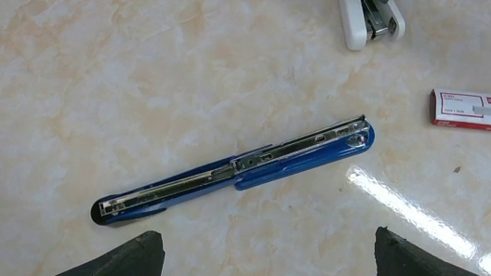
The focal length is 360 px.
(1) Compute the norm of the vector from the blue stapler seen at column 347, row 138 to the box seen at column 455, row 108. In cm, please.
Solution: 11.7 cm
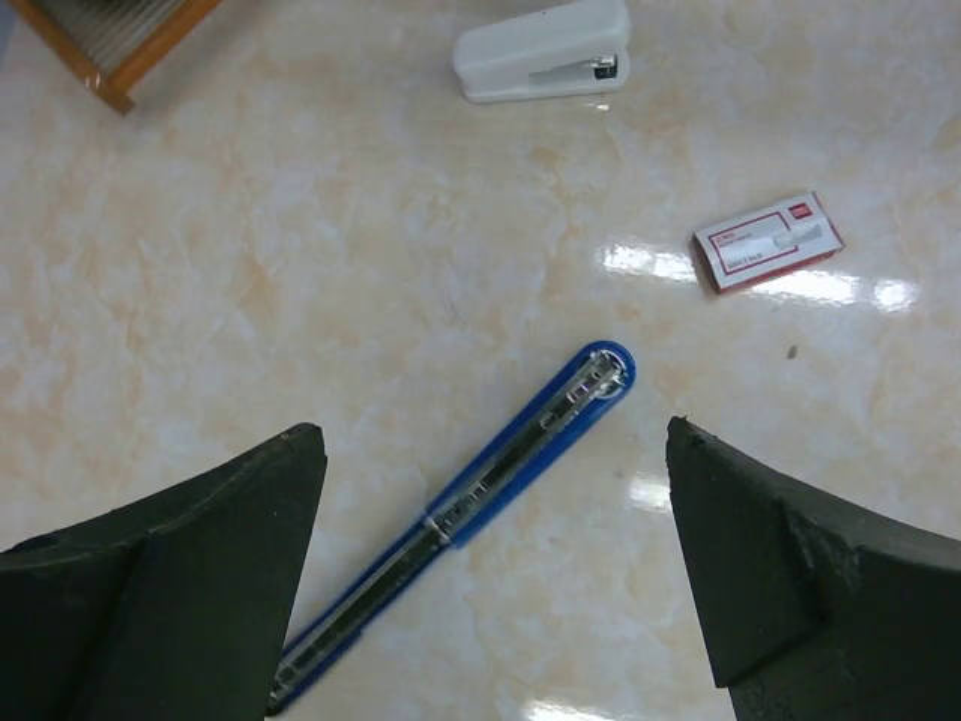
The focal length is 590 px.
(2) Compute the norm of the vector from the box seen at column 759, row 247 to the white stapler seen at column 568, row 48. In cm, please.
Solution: 15.5 cm
